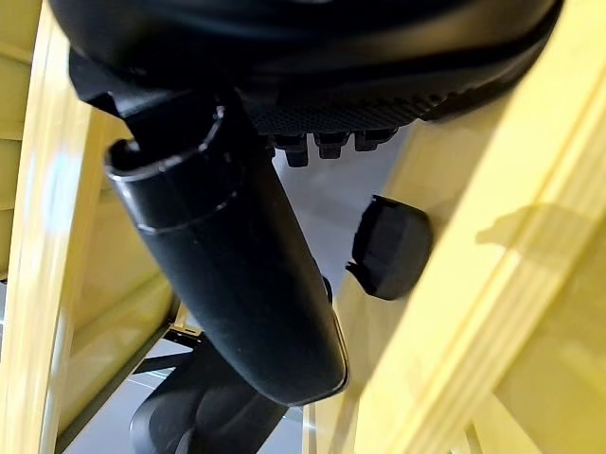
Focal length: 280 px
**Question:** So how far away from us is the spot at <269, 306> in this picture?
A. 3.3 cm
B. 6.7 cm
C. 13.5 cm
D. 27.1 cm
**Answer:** B.

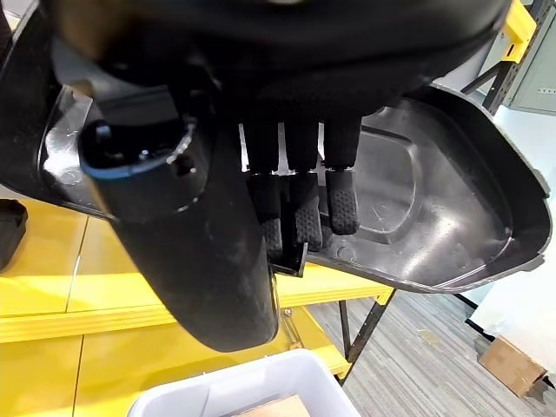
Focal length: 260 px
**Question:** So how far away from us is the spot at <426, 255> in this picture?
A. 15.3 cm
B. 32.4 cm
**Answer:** A.

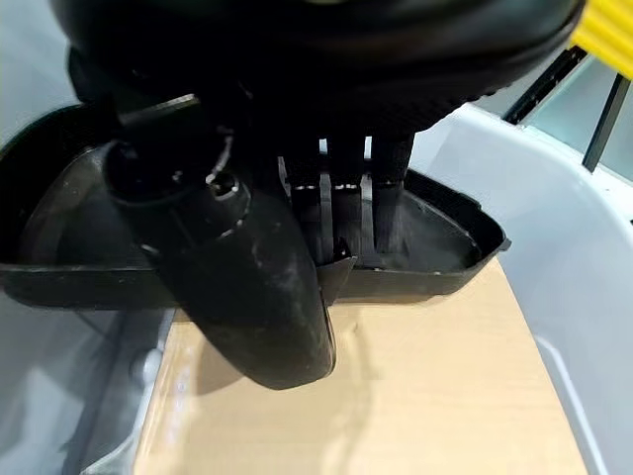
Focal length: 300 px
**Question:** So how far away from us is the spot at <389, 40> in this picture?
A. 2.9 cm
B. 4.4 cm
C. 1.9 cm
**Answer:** B.

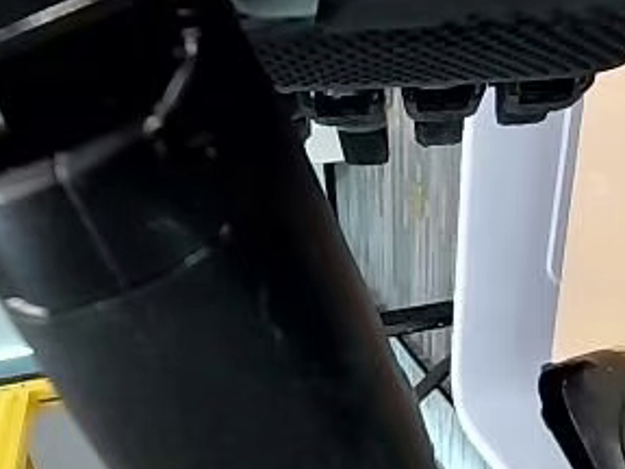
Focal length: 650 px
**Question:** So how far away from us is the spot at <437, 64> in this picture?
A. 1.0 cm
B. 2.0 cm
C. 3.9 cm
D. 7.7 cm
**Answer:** D.

